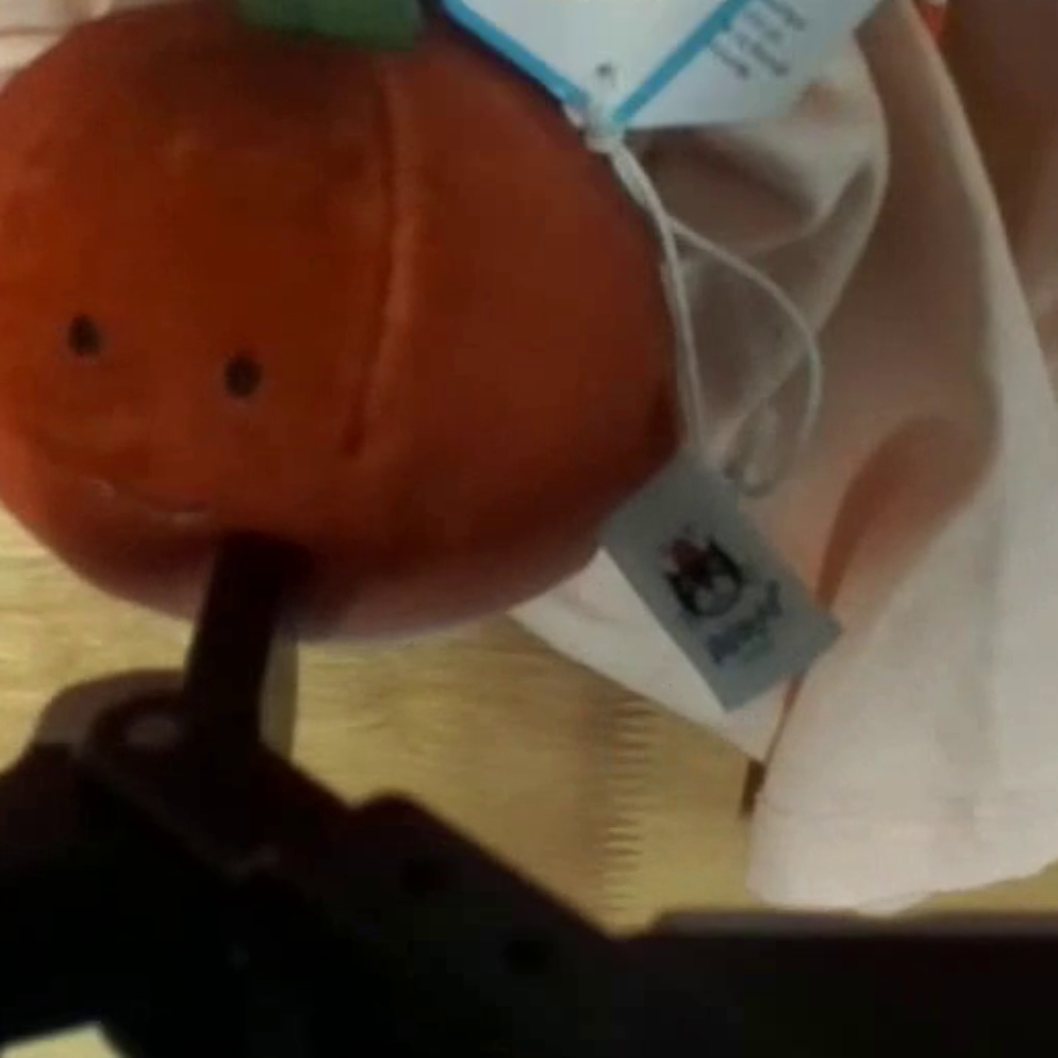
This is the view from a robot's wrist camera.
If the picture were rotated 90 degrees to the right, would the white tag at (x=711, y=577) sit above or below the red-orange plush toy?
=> below
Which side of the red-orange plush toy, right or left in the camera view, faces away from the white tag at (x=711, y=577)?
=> left
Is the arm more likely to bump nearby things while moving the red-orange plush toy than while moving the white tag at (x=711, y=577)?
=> yes
